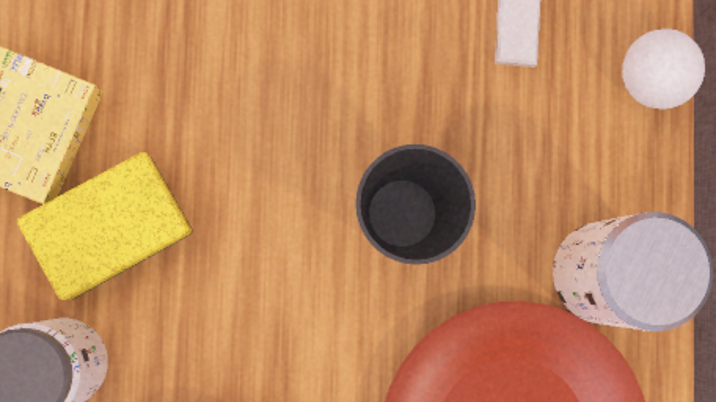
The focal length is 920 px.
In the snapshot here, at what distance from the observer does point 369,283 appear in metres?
0.66

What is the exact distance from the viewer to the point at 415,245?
2.139 feet

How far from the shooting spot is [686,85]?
2.084ft

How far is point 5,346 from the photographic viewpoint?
0.54m

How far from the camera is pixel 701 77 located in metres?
0.64

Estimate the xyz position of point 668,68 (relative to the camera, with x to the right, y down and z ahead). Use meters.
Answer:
(0.213, -0.091, 0.630)

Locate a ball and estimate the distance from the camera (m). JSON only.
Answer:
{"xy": [663, 68], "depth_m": 0.631}

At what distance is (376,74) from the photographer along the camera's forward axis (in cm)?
67.4

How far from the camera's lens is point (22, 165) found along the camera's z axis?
0.63m

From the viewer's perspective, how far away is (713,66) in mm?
1377
